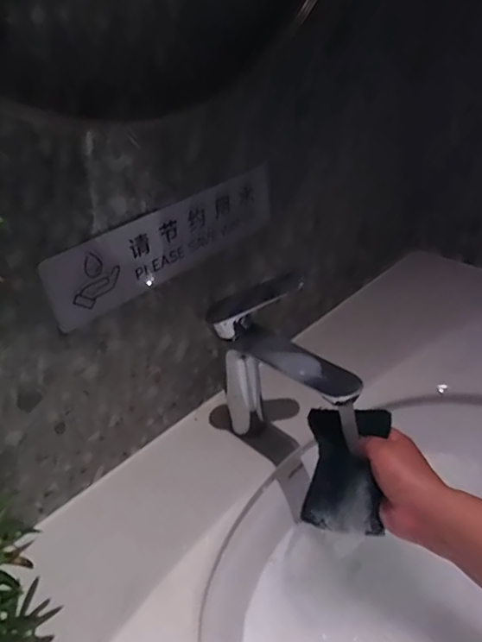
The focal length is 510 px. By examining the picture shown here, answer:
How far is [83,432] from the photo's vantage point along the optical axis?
57.2cm

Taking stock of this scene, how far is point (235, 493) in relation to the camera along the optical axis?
590 mm

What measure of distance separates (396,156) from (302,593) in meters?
0.678

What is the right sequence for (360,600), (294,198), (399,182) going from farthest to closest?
(399,182) → (294,198) → (360,600)

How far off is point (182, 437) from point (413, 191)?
0.579 m

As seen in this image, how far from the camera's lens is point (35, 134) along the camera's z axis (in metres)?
0.422

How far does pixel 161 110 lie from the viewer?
50.2 centimetres

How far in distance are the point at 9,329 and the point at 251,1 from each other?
1.365 feet

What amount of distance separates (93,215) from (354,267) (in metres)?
0.492

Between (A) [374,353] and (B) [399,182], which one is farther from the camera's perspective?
(B) [399,182]

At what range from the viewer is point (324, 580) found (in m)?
0.579

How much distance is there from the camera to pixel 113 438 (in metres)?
0.608

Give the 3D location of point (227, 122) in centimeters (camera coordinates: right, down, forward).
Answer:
(-1.5, -22.1, 57.1)

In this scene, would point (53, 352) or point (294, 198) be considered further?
point (294, 198)

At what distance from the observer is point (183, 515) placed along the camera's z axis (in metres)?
0.566

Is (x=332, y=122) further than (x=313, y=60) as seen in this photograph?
Yes

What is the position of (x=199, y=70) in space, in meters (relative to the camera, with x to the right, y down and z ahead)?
(-0.043, -0.256, 0.523)

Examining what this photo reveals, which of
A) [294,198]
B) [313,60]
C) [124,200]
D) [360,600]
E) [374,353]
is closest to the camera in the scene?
[124,200]

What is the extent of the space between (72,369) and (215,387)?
0.223 meters

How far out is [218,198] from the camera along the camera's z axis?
58.8 cm

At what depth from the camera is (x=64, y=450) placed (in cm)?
56.3

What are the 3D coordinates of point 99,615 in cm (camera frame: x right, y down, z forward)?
(-13.4, 28.1, 48.8)

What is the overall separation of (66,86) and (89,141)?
4.7 cm
